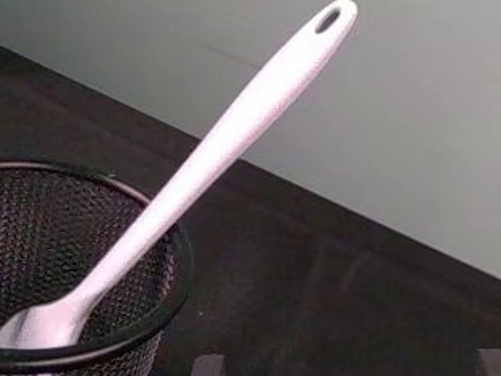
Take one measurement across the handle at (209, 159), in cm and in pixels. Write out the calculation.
Physical size ~ 13.3 cm
Endpoints: (74, 307), (352, 3)
Apparent size = sqrt((352 - 74)**2 + (307 - 3)**2) = 412 px
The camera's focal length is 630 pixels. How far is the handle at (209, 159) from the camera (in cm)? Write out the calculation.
Depth = focal length * physical size / apparent size = 630 * 13.3 / 412 = 20.3 cm
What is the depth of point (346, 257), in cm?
39.3
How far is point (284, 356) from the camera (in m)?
0.317
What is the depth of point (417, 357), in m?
0.342
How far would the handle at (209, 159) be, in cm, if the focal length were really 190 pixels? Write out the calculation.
Depth = focal length * physical size / apparent size = 190 * 13.3 / 412 = 6.1 cm
